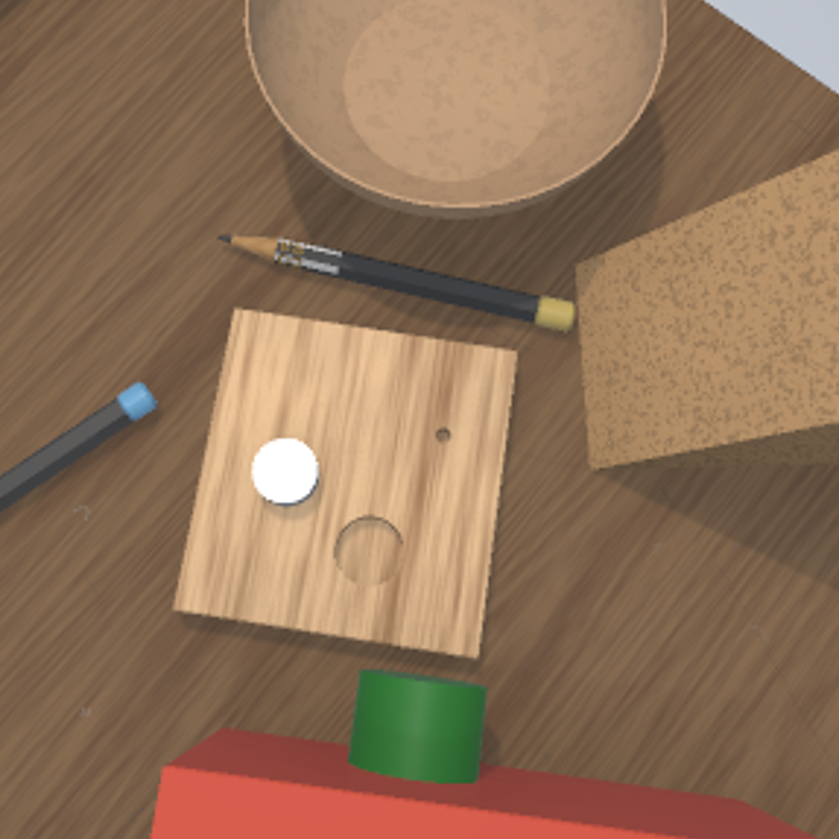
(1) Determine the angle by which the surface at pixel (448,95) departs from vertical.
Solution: ~90°
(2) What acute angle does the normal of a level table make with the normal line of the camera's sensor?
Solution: ~12°
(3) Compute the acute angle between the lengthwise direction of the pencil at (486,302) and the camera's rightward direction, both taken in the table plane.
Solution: ~13°
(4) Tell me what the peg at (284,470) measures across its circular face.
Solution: ~2cm
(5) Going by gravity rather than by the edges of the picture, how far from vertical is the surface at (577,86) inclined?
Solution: ~49°
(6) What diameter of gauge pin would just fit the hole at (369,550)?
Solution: ~2cm
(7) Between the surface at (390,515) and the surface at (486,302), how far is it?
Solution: ~7cm
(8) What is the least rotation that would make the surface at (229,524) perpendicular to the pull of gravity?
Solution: ~0°
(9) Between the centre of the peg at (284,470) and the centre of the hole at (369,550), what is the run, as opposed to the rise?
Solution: ~3cm
